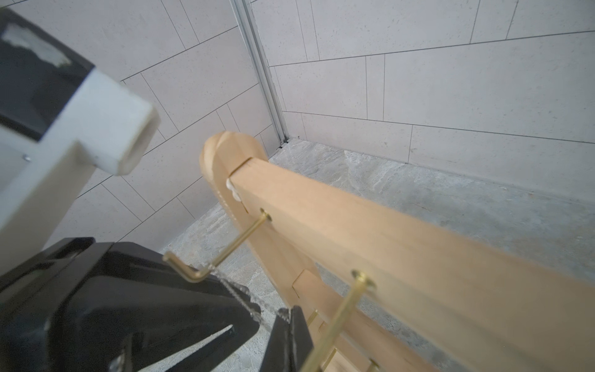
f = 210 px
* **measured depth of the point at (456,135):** 0.374 m
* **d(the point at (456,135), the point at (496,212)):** 0.135 m
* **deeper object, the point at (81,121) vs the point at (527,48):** the point at (527,48)
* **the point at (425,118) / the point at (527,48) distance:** 0.143 m
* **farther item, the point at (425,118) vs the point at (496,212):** the point at (425,118)
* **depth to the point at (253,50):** 0.565 m
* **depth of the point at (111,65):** 0.414 m
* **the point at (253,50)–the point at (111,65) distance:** 0.323 m
